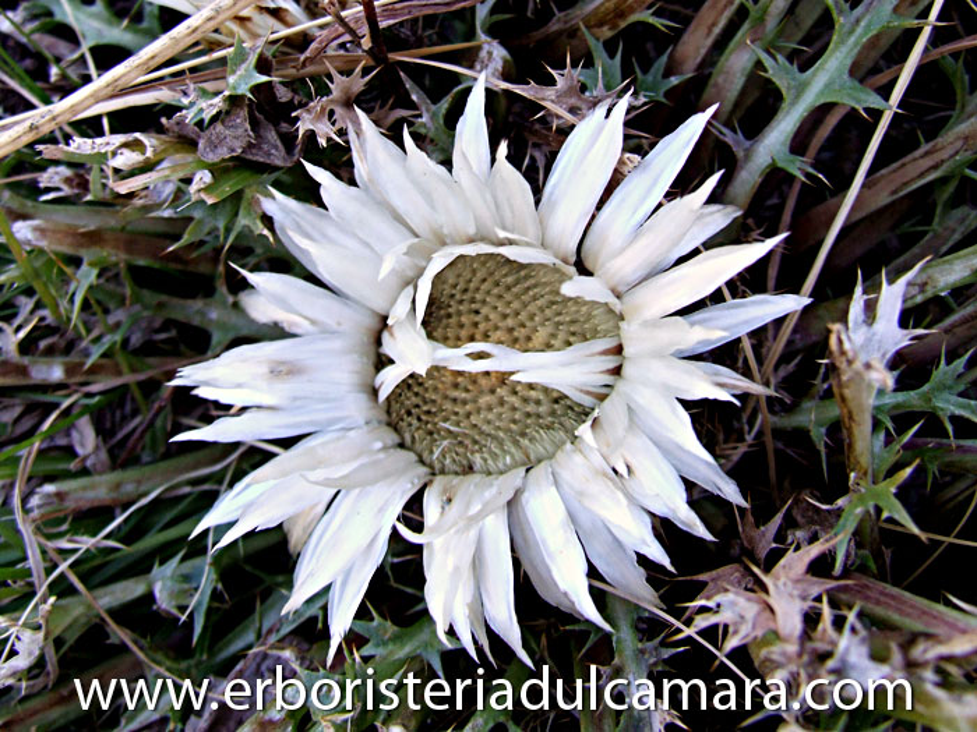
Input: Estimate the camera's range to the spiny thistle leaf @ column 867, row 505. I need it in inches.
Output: 6.8 inches.
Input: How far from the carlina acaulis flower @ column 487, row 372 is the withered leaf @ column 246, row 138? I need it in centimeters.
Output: 5.3 centimeters.
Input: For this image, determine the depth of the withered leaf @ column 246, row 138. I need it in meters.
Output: 0.193 meters.
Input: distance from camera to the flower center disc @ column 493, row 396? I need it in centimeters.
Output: 19.5 centimeters.
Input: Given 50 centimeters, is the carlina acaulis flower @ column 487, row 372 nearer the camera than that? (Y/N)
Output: Y.
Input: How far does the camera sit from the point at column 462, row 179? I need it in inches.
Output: 7.4 inches.
